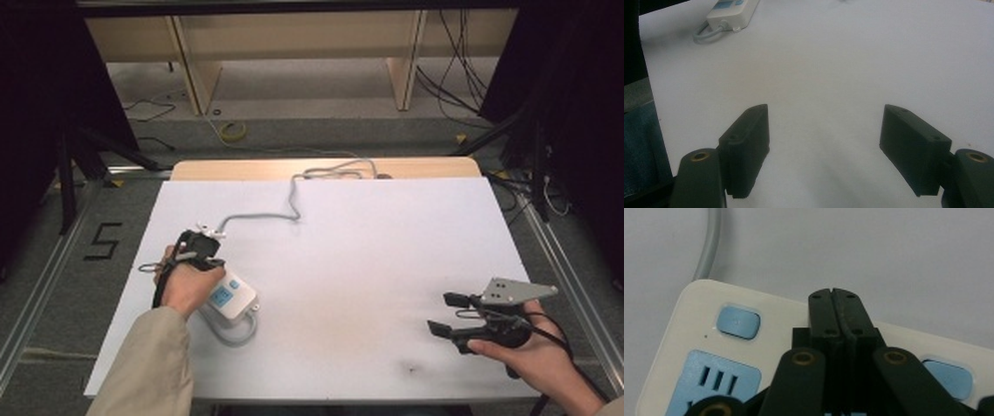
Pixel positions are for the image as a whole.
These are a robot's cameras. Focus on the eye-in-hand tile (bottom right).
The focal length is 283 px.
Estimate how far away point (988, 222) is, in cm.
15.0
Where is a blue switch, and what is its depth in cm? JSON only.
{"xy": [739, 323], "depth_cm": 11.8}
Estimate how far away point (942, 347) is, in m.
0.107
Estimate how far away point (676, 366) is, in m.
0.118
